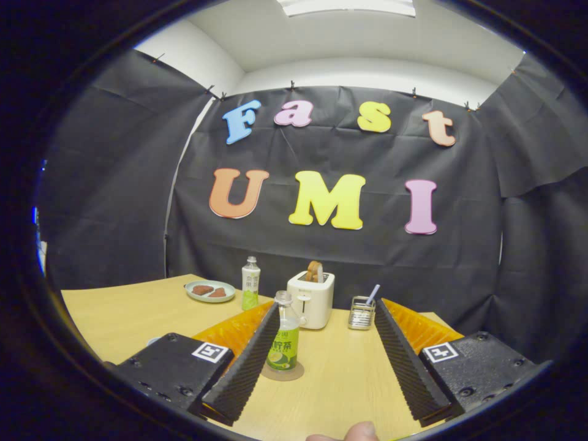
- How much distance separates the camera from the juice bottle at (284, 334)?
- Roughly 270 millimetres from the viewpoint.
- Depth-wise, how much farther is point (286, 94) than the white toaster at (311, 299)?
- Around 505 millimetres deeper.
- I want the one farther from the camera, the plate at (209, 291) or point (294, 352).
- The plate at (209, 291) is farther.
- Say whether point (306, 272) is located less than 1300 millimetres from the camera that shot this. True or false?
- True
- Measure the straight-line distance from the juice bottle at (284, 334) to the white toaster at (311, 299).
- I'd say 210 millimetres.
- Let me know the depth of point (362, 166).
- Looks like 789 millimetres.
- From the camera, how far is point (476, 265)?
- 523 millimetres, roughly.
- Work out how much farther point (452, 297) lies from the camera than point (318, 326) does.
- About 100 millimetres.
